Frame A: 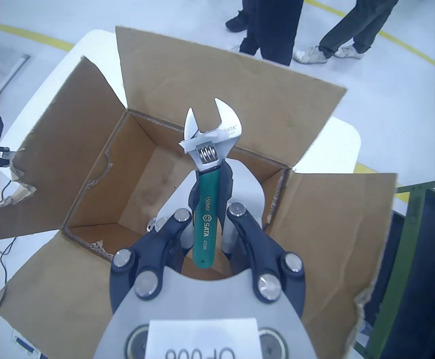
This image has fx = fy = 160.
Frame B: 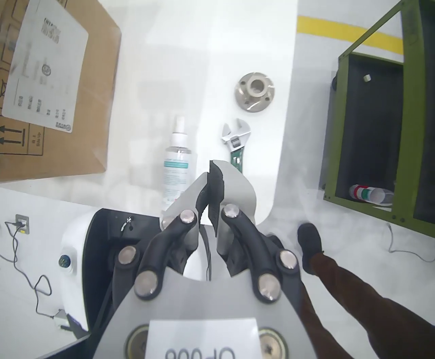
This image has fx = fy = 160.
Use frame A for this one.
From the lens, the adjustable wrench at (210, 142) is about 0.125 metres away.
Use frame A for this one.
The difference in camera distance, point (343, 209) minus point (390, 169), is -0.850 metres.
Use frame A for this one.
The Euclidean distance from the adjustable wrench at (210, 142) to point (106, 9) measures 2.352 metres.
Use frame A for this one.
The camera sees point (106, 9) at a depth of 1.476 metres.
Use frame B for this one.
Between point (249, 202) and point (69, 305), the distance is 0.891 metres.
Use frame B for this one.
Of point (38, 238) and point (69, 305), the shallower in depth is point (69, 305).
